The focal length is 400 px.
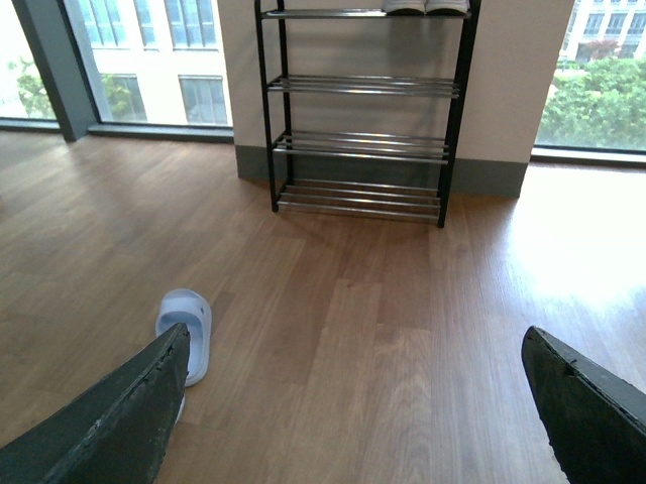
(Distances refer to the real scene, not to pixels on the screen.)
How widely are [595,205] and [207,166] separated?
1.327 m

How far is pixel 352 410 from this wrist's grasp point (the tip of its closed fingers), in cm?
60.5

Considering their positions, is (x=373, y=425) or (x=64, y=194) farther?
(x=64, y=194)

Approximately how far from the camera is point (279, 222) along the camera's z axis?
1.161 meters

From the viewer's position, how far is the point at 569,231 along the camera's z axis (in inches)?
44.13

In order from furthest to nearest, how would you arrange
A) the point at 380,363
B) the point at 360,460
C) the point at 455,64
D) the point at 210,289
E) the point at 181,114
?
the point at 181,114, the point at 455,64, the point at 210,289, the point at 380,363, the point at 360,460

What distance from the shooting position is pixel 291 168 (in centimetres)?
144.0

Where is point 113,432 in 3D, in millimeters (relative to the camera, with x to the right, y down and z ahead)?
(-36, 32, 68)

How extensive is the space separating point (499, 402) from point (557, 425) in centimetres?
66.1

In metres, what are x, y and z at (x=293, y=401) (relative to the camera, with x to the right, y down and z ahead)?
(-0.050, 0.259, 0.667)

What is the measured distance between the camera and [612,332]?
78.7 cm

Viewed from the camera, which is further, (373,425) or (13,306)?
(13,306)

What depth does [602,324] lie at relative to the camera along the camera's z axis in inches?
31.76

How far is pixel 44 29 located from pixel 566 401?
213.1 centimetres

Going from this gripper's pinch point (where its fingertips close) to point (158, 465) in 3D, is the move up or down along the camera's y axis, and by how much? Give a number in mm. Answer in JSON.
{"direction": "down", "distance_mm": 24}

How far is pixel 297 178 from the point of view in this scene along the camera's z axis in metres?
1.454

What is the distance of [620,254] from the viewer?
101.6 centimetres

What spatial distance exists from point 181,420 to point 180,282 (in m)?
0.360

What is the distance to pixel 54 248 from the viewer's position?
1.040 meters

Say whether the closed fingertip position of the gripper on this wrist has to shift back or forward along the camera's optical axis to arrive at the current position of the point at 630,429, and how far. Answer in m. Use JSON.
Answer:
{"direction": "back", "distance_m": 0.032}

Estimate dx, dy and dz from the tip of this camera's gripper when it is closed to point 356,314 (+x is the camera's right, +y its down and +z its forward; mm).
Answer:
(62, 118, 739)

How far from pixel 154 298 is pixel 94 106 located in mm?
1456

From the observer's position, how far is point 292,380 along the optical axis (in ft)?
2.301

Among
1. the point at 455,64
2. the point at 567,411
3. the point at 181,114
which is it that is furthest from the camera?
the point at 181,114

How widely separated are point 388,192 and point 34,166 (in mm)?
1316

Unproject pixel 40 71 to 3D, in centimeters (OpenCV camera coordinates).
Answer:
(-118.7, -74.0, 167.4)

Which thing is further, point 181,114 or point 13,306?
point 181,114
